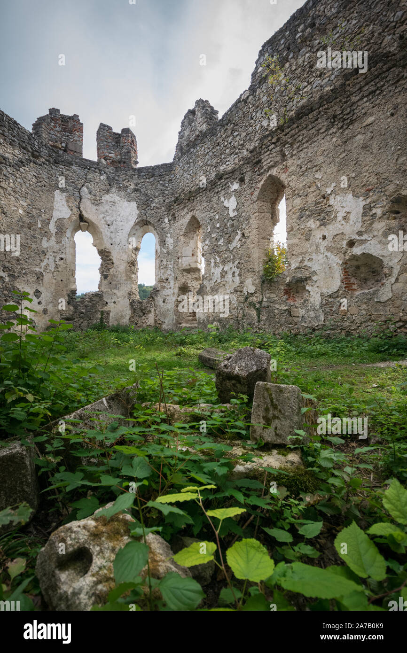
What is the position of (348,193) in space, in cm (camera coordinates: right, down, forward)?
(308, -282, 654)

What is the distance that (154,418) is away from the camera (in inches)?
85.8

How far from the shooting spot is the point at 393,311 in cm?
591

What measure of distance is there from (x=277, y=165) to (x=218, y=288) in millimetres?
3915

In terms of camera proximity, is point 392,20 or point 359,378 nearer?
point 359,378

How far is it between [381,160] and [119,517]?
7.27 m

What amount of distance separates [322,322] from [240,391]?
4.86 m

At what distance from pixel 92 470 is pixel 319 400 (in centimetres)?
253

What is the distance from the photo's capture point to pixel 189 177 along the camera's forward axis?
11.5m

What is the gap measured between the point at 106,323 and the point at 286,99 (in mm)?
9313

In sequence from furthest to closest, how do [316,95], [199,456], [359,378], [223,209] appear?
[223,209] > [316,95] > [359,378] > [199,456]

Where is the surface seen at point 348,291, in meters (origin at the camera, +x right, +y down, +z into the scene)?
(3.14, -0.77, 6.66)

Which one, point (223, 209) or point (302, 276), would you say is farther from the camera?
point (223, 209)

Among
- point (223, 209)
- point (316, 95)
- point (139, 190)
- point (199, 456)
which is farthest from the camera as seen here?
point (139, 190)

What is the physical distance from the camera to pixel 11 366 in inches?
89.4

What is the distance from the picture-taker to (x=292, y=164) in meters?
7.79

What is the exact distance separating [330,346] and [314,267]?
2.02 meters

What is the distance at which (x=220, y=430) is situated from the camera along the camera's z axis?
251 cm

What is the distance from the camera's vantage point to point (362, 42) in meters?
6.15

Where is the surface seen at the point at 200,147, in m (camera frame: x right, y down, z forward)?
(-0.09, -6.34, 10.91)

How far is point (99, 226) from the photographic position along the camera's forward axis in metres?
12.5

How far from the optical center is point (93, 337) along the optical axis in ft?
34.7

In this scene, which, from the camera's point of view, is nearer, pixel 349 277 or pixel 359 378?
pixel 359 378
